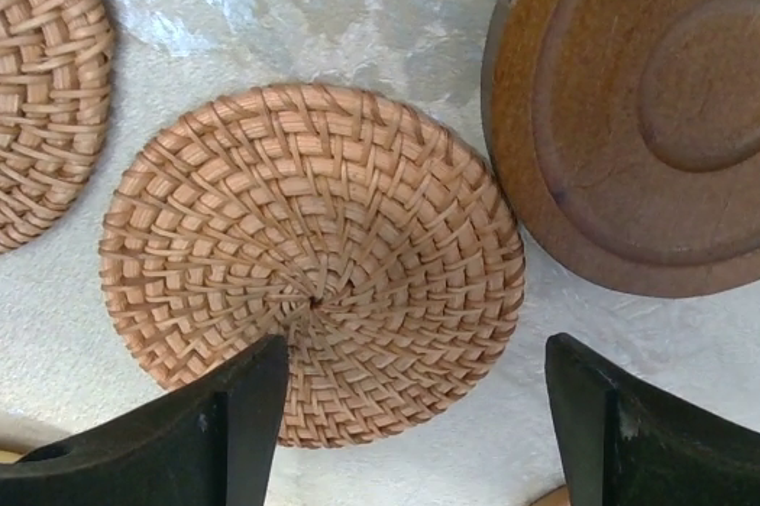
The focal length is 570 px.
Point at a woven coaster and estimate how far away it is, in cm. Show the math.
Pixel: (322, 217)
Edges: (128, 170), (501, 350)
Apparent size = √((501 − 128)² + (350 − 170)²) = 414 px
Physical size ≈ 10.5 cm
Depth = focal length × physical size / apparent size = 570 × 10.5 / 414 = 14.5 cm
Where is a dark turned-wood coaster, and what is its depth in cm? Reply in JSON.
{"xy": [679, 101], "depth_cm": 12.9}
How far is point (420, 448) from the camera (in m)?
0.19
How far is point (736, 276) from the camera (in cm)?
15.0
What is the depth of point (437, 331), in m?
0.16
